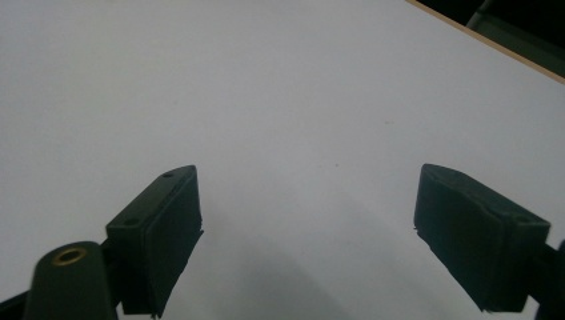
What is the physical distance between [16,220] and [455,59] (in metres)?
0.370

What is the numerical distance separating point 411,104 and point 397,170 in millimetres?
77

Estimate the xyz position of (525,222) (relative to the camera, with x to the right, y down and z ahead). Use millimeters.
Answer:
(53, 14, 62)

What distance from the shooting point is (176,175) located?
0.088m

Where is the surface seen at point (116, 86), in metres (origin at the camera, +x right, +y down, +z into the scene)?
(-0.103, -0.046, 0.179)

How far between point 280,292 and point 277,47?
0.196 m

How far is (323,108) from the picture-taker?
0.206 m

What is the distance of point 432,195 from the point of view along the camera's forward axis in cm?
8.7

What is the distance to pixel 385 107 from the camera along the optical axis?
0.731 ft

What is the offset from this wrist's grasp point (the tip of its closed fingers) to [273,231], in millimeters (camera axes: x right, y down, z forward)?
(-13, 28, 27)

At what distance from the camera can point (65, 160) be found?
0.462 feet

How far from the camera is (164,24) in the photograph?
0.765 ft

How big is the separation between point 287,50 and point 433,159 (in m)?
0.145

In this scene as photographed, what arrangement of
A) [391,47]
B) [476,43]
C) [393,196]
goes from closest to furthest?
[393,196], [391,47], [476,43]

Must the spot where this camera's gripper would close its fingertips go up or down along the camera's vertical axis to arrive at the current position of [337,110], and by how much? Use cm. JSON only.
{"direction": "up", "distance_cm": 4.2}

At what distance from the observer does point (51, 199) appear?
0.128 m

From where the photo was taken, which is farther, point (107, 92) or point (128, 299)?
point (107, 92)

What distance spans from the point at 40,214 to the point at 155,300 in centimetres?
9.5

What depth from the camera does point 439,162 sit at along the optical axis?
0.642ft

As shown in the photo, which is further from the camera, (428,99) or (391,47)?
(391,47)

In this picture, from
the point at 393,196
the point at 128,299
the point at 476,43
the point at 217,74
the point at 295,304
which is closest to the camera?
the point at 128,299

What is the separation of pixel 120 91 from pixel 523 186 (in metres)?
0.273

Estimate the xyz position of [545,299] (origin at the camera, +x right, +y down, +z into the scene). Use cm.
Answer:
(5.5, 2.9, 6.1)

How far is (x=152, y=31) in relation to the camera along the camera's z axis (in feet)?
0.734

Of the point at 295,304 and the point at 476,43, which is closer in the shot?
the point at 295,304

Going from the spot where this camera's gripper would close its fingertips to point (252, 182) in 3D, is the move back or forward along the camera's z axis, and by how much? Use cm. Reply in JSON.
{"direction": "forward", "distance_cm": 4.3}

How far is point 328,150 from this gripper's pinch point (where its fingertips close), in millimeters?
73
